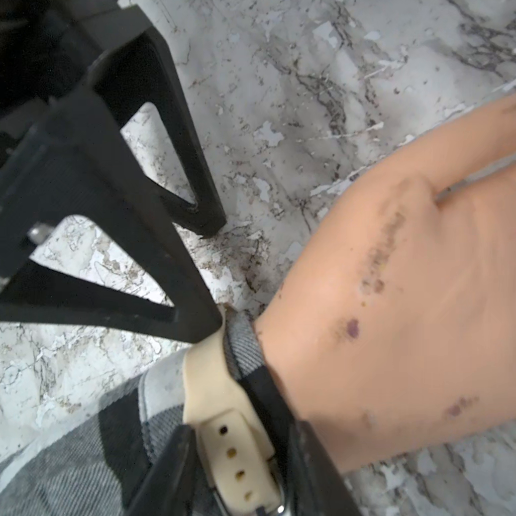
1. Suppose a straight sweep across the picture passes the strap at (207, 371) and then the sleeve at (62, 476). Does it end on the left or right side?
left
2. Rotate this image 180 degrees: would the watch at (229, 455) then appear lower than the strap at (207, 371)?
no
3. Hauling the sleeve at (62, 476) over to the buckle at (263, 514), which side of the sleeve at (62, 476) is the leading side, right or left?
right
